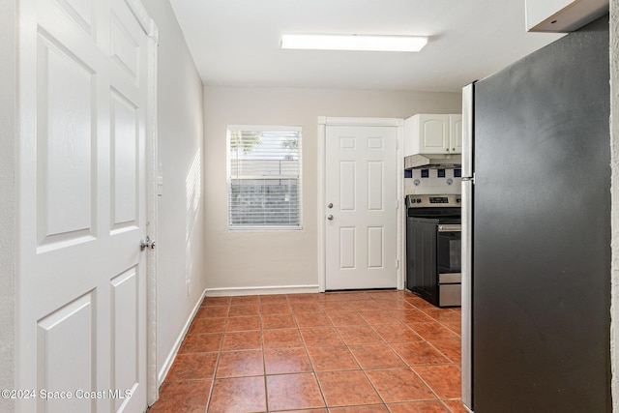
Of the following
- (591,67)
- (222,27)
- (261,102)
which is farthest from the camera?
(261,102)

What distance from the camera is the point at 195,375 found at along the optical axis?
83.8 inches

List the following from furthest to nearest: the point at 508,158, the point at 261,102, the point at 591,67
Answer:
the point at 261,102 > the point at 508,158 > the point at 591,67

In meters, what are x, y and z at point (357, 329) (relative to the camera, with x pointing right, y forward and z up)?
(0.42, 2.92, -1.07)

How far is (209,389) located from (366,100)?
3476 millimetres

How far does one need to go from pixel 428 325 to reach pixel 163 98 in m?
2.81

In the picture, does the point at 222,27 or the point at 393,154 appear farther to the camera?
the point at 393,154

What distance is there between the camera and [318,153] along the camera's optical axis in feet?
13.3

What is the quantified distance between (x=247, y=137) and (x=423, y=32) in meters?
2.19

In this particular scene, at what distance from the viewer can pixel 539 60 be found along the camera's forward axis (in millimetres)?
1203

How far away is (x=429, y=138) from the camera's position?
3873mm

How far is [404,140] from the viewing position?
13.6 ft

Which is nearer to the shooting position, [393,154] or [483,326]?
[483,326]

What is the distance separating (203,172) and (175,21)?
67.3 inches

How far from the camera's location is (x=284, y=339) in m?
2.71

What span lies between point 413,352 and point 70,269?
2250 millimetres

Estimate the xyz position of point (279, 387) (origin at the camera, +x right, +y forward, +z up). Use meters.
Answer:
(-0.18, 1.99, -1.08)

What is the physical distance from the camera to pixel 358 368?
222 centimetres

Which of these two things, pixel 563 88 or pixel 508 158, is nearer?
pixel 563 88

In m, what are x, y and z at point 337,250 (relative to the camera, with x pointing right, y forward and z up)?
(0.34, 4.12, -0.54)

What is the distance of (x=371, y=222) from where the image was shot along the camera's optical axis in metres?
4.15

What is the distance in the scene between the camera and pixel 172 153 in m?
2.38

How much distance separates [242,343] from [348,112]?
287cm
